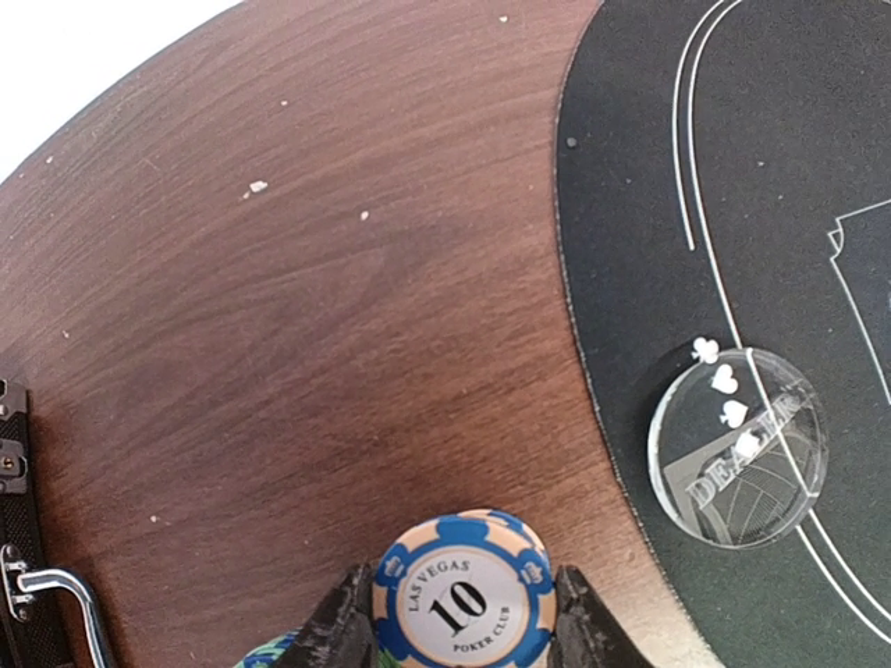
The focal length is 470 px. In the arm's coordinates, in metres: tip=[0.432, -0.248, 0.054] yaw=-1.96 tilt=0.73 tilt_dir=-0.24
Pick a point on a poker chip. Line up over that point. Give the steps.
Poker chip: at (465, 597)
Where the gripper would land: (463, 590)
Offset right in the image ~ 0.001 m
Offset up in the image ~ 0.000 m
Image right, in the arm's axes = (cos(yaw), sin(yaw)) = (cos(-1.96), sin(-1.96)) = (-0.379, -0.925)
Image up, in the arm's axes = (-sin(yaw), cos(yaw)) = (0.925, -0.379)
Move = offset right * image right + offset up * image up = 0.001 * (-0.379, -0.925) + 0.000 * (0.925, -0.379) = (0.000, -0.001) m
Target = tip + move = (0.432, -0.248) + (0.000, -0.001) = (0.432, -0.249) m
Length of the move = sqrt(0.000**2 + (-0.001)**2) = 0.001 m
Already lined up (within 0.02 m)? 0.001 < 0.02, so yes
